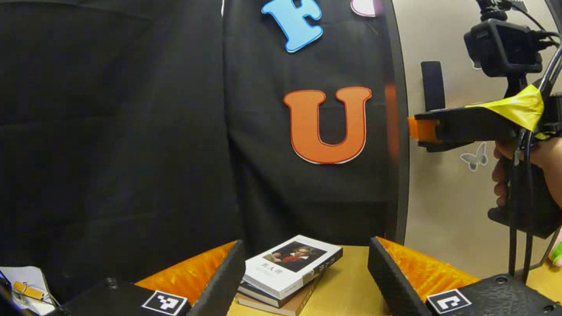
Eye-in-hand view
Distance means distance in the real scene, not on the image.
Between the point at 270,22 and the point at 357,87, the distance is 0.47 m.
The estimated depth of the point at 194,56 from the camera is 0.76 m.
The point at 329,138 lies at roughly 0.82 m from the camera.
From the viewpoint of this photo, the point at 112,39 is 0.53 m away.
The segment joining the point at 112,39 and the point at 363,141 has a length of 0.88 m.
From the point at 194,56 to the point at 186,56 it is 0.04 m.
